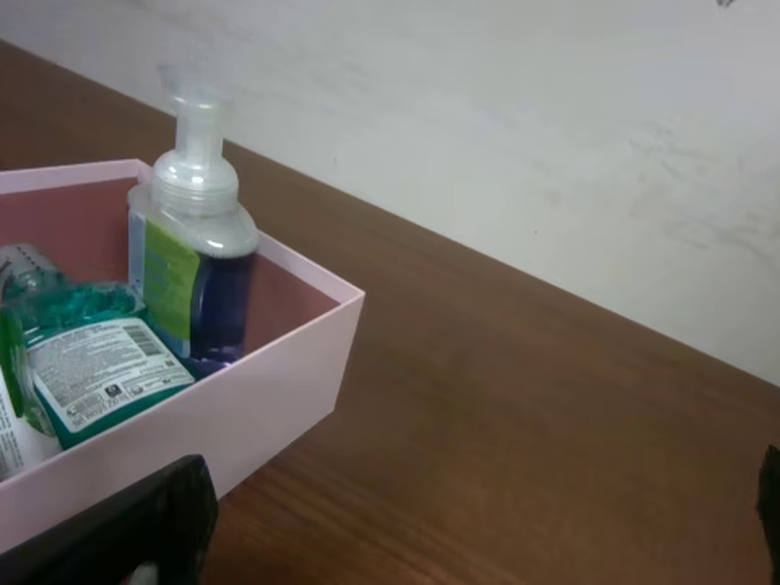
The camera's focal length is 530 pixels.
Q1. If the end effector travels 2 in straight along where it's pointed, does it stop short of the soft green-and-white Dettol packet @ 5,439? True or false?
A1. true

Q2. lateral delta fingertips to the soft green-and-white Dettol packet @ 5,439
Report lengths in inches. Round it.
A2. left: 7 in

